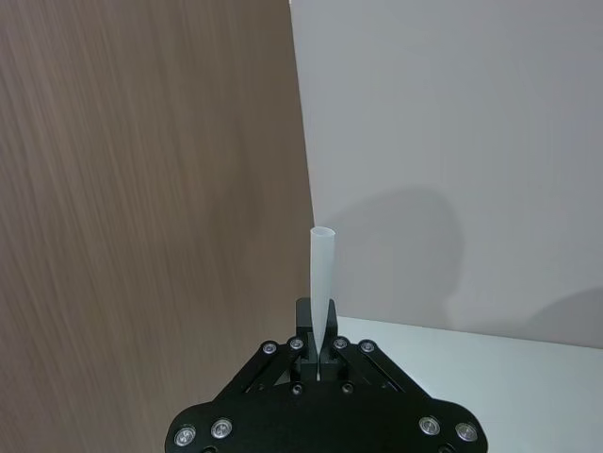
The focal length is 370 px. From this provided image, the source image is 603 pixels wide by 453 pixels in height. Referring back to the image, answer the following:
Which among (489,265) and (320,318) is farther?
(489,265)

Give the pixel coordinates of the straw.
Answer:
(322, 269)

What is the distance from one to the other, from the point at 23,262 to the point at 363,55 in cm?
54.0

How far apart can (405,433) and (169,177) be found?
1.158 feet

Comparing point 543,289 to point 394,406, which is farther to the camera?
point 543,289

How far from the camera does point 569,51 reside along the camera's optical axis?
1.597 feet

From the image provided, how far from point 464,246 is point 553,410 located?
0.859ft

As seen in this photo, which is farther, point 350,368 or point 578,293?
point 578,293

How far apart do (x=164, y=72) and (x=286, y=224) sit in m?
0.318

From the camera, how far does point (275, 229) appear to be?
59.8 centimetres

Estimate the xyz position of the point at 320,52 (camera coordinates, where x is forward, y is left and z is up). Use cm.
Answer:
(62.0, -3.4, 29.6)

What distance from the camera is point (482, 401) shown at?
515 millimetres

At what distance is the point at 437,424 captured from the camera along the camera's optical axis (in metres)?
0.105

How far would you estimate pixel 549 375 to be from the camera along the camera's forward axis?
1.814 feet

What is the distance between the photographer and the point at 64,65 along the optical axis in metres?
0.289

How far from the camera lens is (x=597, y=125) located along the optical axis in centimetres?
50.3

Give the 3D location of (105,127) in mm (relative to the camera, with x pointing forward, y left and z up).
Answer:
(324, 171, 89)

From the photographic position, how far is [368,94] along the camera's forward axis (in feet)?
2.014
